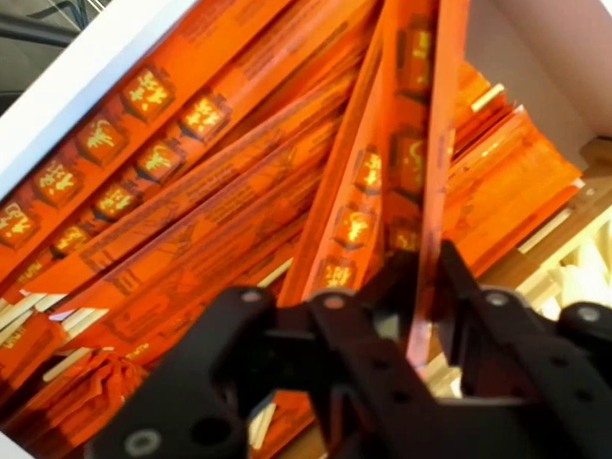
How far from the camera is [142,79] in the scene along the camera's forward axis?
224mm

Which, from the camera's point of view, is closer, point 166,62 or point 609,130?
point 166,62

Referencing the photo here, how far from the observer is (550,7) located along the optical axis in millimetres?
230

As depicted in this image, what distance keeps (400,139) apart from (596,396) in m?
0.076

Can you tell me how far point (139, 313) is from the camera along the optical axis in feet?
0.876

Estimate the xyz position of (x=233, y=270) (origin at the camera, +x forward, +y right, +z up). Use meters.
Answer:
(0.266, -0.035, -0.020)

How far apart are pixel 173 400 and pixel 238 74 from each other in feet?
0.540

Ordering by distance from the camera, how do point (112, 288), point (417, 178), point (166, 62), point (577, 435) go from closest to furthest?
point (577, 435) → point (417, 178) → point (166, 62) → point (112, 288)

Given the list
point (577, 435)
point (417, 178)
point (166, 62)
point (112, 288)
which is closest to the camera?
point (577, 435)

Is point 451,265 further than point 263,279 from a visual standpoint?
No

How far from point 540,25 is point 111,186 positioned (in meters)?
0.206

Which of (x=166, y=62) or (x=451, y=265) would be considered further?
(x=166, y=62)

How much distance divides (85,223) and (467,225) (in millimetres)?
173

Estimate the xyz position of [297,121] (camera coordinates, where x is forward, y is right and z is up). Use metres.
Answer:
(0.240, -0.004, 0.047)

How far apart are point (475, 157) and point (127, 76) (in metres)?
0.155

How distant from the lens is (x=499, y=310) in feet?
0.403

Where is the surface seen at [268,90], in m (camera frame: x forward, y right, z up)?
(0.235, -0.016, 0.060)

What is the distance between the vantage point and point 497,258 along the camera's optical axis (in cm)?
25.9

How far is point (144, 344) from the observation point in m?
0.278

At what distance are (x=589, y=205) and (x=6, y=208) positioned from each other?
26.0 cm

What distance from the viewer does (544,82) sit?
28.1cm

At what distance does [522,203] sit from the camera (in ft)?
0.829

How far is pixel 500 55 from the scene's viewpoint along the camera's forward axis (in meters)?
0.278
